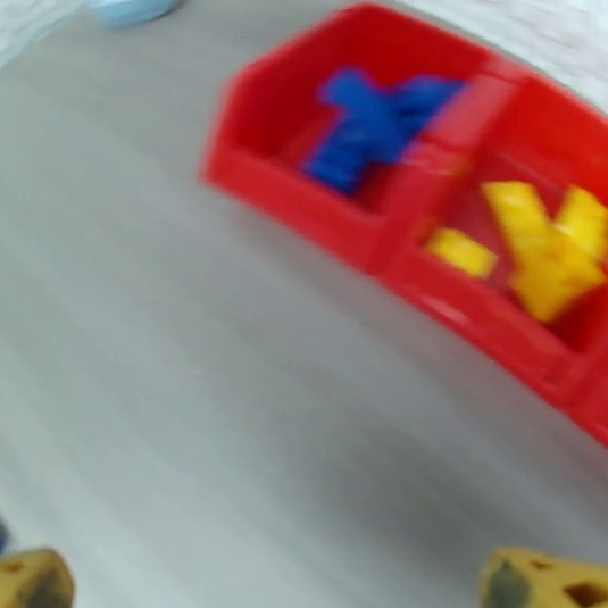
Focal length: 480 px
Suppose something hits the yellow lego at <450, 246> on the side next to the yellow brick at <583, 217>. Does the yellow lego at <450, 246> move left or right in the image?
left
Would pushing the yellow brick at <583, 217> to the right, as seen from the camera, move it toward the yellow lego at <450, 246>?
no
